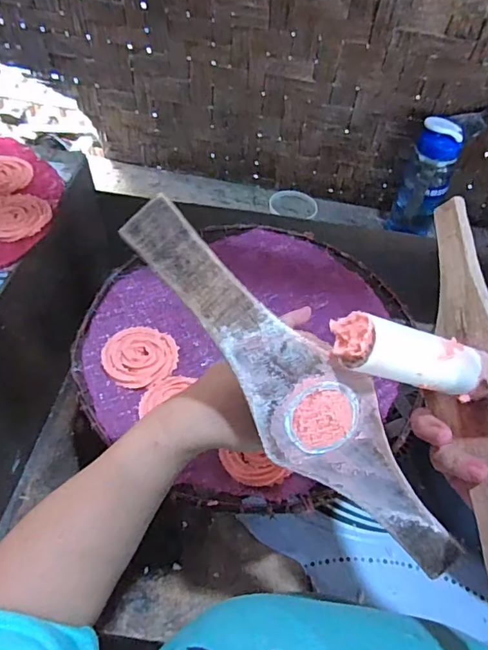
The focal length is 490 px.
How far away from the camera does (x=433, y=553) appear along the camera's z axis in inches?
12.26

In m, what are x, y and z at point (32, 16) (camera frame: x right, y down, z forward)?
(-0.329, -0.482, 0.786)

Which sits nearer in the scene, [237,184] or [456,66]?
[456,66]

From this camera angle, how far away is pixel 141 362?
0.529 meters

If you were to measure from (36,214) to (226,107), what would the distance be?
37.3 cm

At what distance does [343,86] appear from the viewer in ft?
2.426

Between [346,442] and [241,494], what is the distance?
20.0 centimetres

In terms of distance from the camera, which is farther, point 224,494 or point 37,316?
point 37,316

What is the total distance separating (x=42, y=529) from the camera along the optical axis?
30.7cm

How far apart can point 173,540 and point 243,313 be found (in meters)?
0.461

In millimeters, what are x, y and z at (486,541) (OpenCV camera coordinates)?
(142, 127, 274)

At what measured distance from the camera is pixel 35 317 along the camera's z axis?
24.56 inches

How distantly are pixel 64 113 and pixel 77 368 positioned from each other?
0.701 m

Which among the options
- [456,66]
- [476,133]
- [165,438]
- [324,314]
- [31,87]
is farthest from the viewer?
[31,87]

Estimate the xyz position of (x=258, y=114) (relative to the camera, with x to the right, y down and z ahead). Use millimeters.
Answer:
(25, -348, 807)

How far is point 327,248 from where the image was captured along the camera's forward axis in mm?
661

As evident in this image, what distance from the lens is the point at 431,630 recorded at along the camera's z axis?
324 millimetres

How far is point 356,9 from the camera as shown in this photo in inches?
25.60

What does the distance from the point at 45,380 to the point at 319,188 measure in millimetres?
577

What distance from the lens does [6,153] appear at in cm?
70.1

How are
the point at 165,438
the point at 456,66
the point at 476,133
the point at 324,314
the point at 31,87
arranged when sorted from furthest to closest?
the point at 31,87
the point at 476,133
the point at 456,66
the point at 324,314
the point at 165,438

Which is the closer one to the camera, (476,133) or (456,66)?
(456,66)

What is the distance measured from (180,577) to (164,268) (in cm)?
48.7
